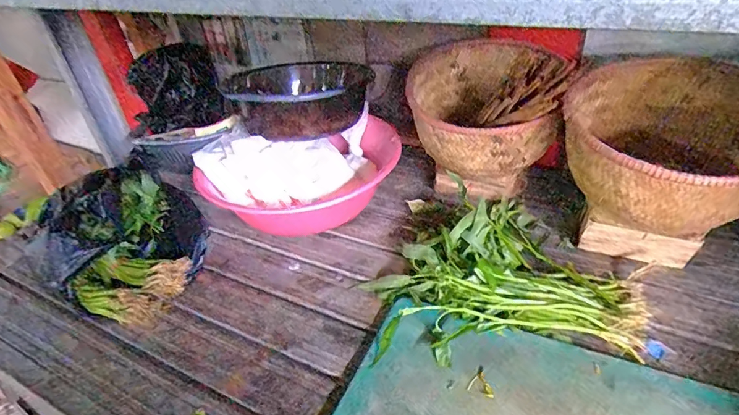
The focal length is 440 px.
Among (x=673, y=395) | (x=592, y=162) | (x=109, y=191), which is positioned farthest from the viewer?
(x=109, y=191)

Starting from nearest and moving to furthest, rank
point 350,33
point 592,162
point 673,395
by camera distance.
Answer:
point 673,395 → point 592,162 → point 350,33

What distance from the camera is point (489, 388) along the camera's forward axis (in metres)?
0.495

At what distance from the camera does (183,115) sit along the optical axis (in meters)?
1.043

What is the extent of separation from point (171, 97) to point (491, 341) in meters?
0.844

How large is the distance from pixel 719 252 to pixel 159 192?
2.834 feet

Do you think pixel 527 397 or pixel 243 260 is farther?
pixel 243 260

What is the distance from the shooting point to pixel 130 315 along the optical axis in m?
0.616

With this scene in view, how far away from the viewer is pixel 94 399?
0.545m

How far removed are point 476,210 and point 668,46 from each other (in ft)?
1.478

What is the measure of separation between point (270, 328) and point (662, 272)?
0.563 metres

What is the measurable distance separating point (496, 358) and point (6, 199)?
1658mm

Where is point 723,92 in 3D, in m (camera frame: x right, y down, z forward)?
(0.506, -0.165, 0.627)

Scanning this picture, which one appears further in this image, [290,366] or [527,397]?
[290,366]

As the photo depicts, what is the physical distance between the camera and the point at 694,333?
551 mm

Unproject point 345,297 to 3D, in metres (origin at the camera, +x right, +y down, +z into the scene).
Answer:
(-0.035, 0.132, 0.638)

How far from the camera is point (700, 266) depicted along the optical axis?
0.628 m

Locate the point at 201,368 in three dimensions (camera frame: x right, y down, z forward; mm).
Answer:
(-215, 207, 561)

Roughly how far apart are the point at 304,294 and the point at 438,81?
1.564ft

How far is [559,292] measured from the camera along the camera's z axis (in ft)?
1.860

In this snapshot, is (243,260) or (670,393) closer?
(670,393)

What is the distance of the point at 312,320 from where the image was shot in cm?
60.8

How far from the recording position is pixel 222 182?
2.558 feet
